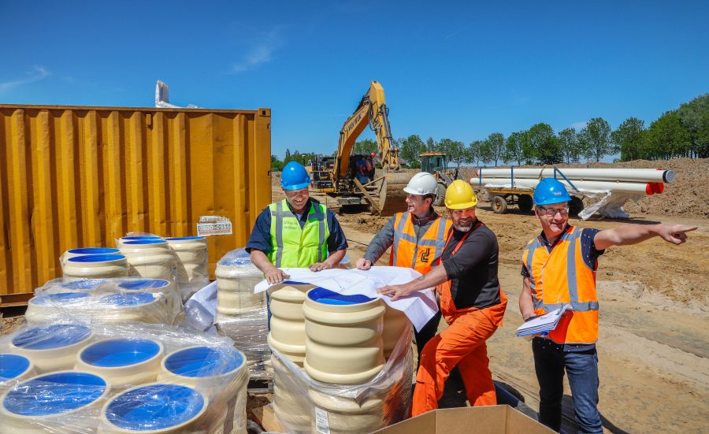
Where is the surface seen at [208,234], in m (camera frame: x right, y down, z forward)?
(-1.80, 0.21, 5.55)

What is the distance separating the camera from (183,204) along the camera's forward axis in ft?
17.9

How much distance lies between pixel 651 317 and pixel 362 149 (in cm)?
7268

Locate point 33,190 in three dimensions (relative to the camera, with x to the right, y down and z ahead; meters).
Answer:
(-3.75, -0.31, 5.27)

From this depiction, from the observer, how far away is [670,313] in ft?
22.4

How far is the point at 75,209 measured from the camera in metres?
5.30

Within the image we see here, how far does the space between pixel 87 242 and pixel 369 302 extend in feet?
14.8

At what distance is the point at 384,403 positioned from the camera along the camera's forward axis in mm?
2416

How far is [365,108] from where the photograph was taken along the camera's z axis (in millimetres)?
16359

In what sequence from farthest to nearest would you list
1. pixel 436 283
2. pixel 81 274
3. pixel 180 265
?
pixel 180 265 > pixel 81 274 > pixel 436 283

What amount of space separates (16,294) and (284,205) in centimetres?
400

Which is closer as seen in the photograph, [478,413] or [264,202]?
[478,413]

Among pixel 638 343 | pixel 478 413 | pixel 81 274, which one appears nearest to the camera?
pixel 478 413

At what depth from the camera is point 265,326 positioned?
373 centimetres

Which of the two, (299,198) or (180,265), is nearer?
(299,198)

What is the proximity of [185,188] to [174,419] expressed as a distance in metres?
4.21

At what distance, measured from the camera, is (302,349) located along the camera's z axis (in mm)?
2604

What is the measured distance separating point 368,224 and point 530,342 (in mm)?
10459

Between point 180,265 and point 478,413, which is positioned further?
point 180,265

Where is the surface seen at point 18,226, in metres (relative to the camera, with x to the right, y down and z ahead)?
(-3.90, 0.11, 5.24)

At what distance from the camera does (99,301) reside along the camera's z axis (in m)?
2.71

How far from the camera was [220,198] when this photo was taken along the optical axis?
18.4ft

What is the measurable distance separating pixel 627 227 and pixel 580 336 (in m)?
0.67
